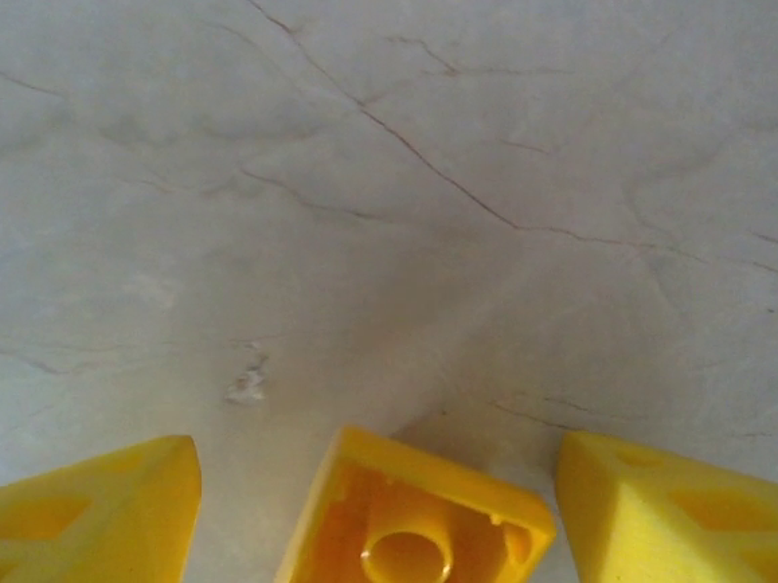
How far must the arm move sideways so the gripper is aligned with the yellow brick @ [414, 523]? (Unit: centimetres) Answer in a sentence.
The arm's lateral step to align the jaws with the yellow brick @ [414, 523] is 0.6 centimeters to the right.
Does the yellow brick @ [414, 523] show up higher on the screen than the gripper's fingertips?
No.
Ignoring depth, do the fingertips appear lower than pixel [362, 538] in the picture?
No.
